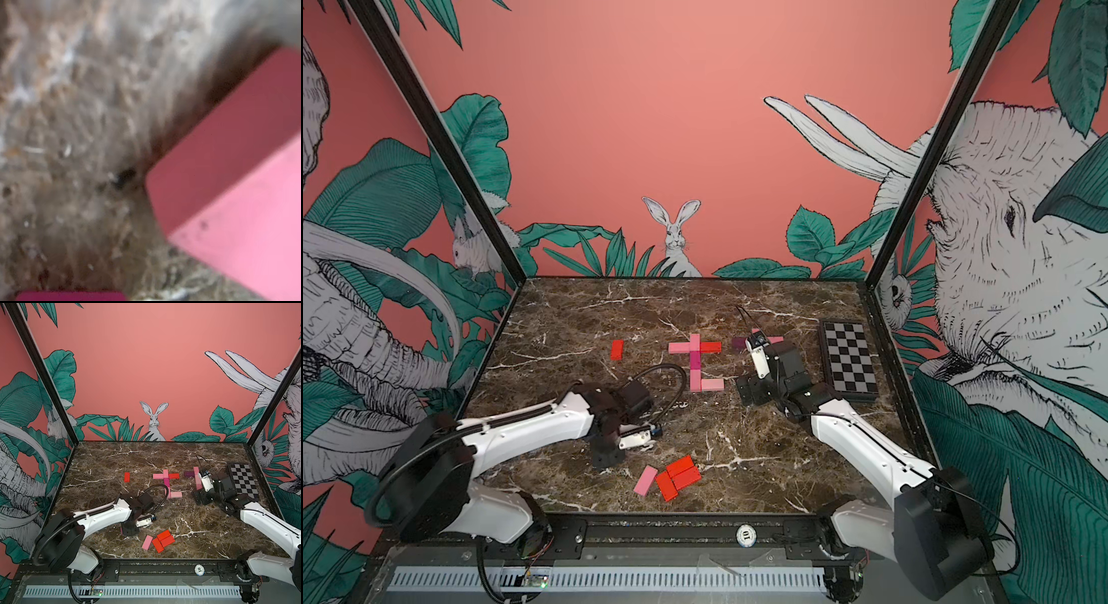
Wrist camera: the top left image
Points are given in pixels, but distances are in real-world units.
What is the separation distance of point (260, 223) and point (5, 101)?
41mm

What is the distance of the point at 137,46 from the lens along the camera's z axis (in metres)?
0.045

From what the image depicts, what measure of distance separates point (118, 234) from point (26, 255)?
2.2 centimetres

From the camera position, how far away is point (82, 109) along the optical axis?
0.048m

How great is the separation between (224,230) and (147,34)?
0.028 metres

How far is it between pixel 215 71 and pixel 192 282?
2.10 inches

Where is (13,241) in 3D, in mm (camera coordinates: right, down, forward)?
(-30, 19, 61)

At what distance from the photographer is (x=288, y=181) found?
0.144 ft

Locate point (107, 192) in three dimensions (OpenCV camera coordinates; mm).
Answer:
(-9, 8, 59)

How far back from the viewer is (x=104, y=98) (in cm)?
4.8

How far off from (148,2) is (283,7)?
18 millimetres

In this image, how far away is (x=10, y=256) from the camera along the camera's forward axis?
63 millimetres

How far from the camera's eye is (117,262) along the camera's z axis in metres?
0.072

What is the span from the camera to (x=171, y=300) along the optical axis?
0.280 ft

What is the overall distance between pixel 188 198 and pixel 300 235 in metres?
0.017

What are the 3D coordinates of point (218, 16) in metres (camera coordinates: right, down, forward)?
(0.008, -0.016, 0.046)

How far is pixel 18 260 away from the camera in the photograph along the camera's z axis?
64 millimetres

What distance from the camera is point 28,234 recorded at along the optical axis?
0.199ft
